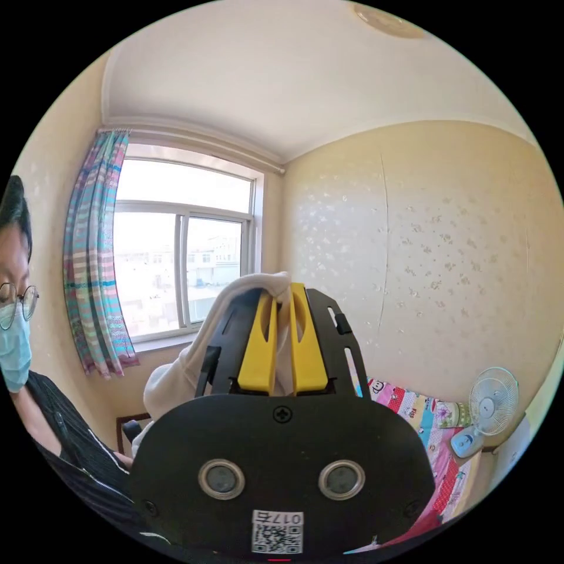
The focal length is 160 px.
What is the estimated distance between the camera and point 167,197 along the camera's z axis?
159.1cm

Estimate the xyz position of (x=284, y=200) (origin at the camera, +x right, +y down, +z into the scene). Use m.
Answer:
(0.035, -1.284, 2.203)

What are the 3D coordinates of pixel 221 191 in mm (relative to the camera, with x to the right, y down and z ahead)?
(-865, -1383, 2024)

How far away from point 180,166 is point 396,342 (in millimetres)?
3235

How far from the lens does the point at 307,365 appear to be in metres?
0.066

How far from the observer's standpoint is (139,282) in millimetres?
1474

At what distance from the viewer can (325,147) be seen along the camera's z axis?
154.3cm

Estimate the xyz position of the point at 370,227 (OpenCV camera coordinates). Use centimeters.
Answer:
(83.7, -57.4, 135.5)

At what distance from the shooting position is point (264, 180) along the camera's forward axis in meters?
2.034

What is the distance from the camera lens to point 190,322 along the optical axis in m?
1.892

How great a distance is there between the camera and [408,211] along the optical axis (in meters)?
1.064

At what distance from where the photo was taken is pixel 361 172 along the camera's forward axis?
131.0 cm

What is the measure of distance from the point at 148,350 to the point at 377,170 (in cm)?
303.1

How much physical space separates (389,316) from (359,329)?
1.154ft

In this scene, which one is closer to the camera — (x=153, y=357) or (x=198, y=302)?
(x=153, y=357)

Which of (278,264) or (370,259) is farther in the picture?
(278,264)

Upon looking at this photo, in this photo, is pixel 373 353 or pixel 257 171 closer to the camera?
pixel 373 353

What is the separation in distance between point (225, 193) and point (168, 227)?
3.092 feet

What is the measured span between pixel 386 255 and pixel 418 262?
11.63 inches

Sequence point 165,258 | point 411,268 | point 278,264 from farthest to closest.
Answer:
point 278,264 > point 165,258 > point 411,268

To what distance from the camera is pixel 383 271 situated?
1315 mm

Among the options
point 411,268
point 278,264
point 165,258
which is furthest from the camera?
point 278,264

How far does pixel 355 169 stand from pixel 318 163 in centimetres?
55.2
